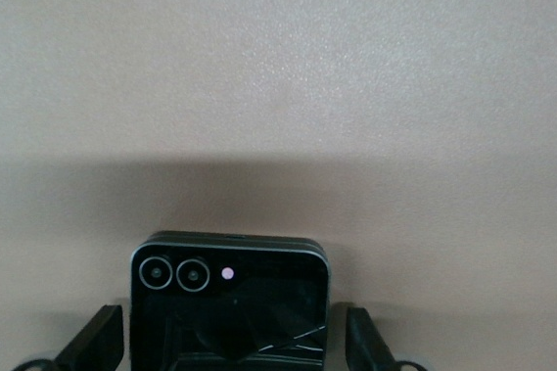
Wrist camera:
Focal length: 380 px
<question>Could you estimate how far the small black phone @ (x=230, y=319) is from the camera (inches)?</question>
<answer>Roughly 5.3 in.</answer>
